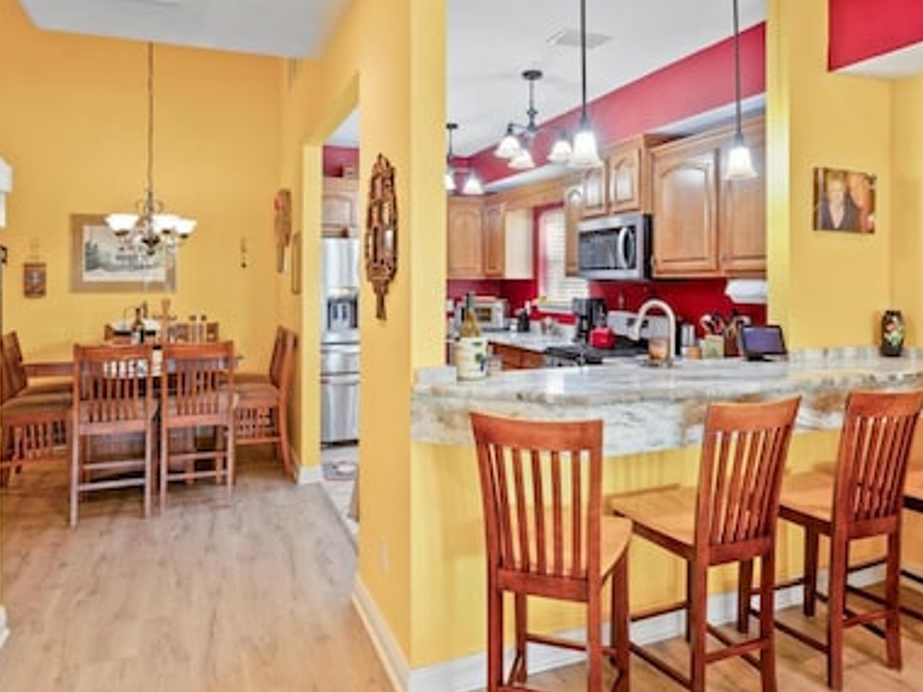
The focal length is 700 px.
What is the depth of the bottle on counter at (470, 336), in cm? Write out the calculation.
Opposite edges: (470, 292), (470, 379)
True span: about 32.1 cm
Span in pixels = 379 - 292 = 87 px
Distance = focal length * true span / span in pixels = 700 * 32.1 / 87 = 258.3 cm
